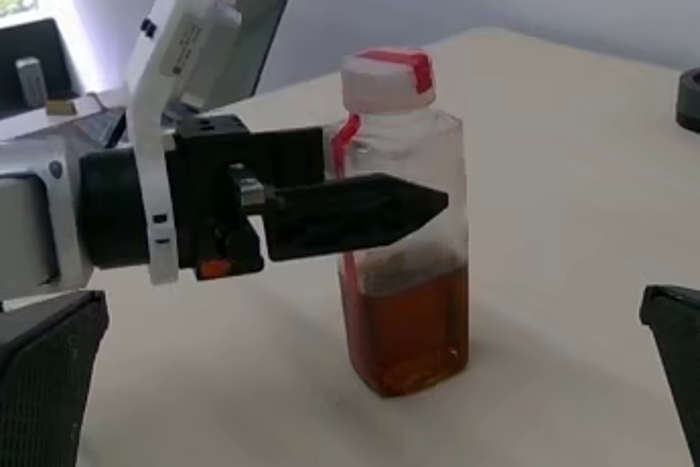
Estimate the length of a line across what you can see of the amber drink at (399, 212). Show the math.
Actual span ≈ 15.6 cm
Edges: (391, 50), (409, 393)
Span in pixels = √((409 − 391)² + (393 − 50)²) = 343 px
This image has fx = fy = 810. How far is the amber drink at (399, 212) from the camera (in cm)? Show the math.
Distance = focal length × actual span / span in pixels = 810 × 15.6 / 343 = 36.8 cm
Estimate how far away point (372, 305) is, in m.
0.354
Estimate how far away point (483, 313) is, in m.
0.421
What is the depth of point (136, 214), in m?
0.310
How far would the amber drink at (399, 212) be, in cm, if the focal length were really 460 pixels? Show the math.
Distance = focal length × actual span / span in pixels = 460 × 15.6 / 343 = 20.9 cm
